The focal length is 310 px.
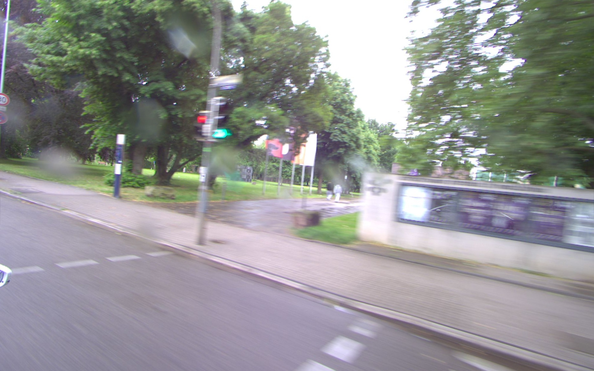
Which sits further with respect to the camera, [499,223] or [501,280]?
[499,223]

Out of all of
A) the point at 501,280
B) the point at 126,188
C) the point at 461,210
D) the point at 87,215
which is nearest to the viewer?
the point at 501,280

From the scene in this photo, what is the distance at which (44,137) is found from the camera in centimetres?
2165

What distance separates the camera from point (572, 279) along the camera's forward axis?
6142mm

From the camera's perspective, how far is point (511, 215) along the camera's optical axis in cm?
675

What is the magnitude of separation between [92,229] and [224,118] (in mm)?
4173

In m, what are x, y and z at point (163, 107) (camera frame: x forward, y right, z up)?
(16.20, -7.18, 4.40)

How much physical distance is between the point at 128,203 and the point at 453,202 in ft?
36.4

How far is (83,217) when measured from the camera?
27.3 feet

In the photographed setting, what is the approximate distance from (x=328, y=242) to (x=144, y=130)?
13.7 meters

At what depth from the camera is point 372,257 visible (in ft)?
22.9

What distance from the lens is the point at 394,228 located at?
7.95 metres

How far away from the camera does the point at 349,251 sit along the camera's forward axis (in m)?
7.33

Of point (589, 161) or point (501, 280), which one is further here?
point (589, 161)

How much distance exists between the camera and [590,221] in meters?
6.09

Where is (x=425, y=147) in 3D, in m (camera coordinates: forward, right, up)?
(11.53, 4.82, 1.68)

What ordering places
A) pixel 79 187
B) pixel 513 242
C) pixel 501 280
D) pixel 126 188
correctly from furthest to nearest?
pixel 126 188 → pixel 79 187 → pixel 513 242 → pixel 501 280

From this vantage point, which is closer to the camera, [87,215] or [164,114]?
[87,215]

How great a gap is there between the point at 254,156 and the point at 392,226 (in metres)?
27.8

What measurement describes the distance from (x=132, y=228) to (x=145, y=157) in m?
10.7

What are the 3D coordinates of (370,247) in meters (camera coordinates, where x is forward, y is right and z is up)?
(7.91, 1.88, -1.33)

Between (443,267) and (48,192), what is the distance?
580 inches

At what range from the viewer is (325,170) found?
3744cm
